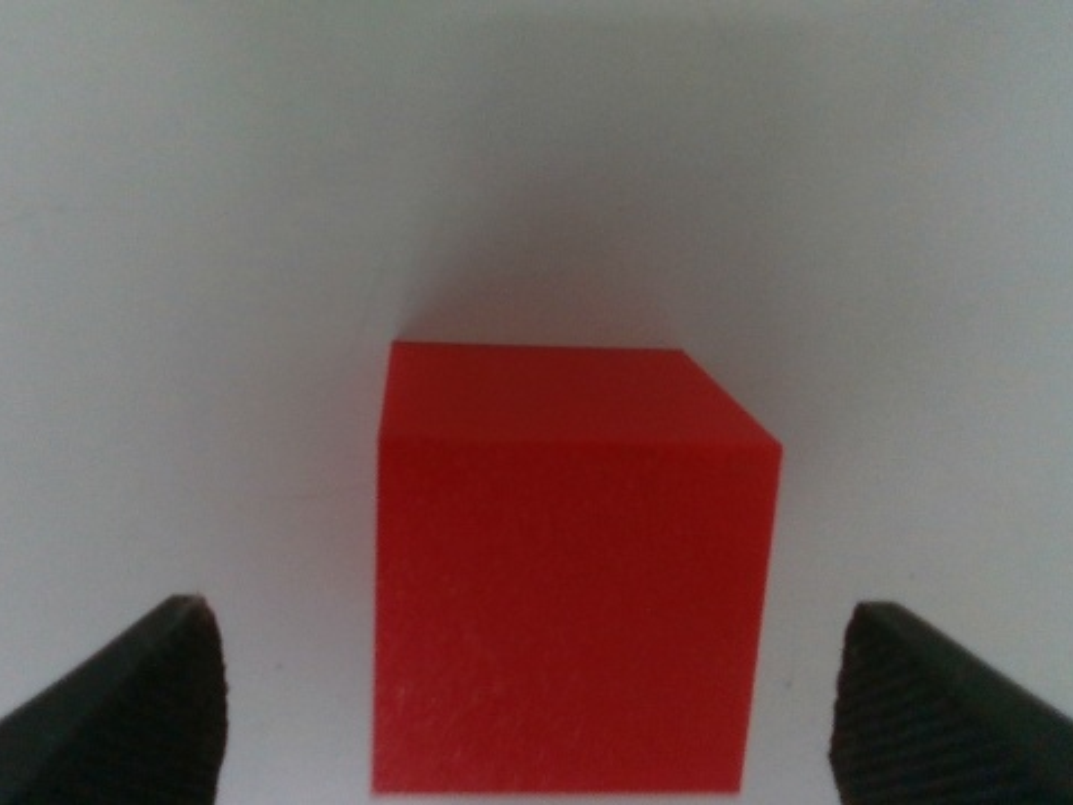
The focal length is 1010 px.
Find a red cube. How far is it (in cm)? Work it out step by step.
Location: (571, 569)
Opposite edges: (375, 567), (764, 576)
Size in pixels = √((764 - 375)² + (576 - 567)²) = 389 px
Physical size ≈ 4.7 cm
Depth = focal length · physical size / size in pixels = 1010 · 4.7 / 389 = 12.2 cm
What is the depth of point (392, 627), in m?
0.119
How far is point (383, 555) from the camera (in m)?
0.117
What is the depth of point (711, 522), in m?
0.118
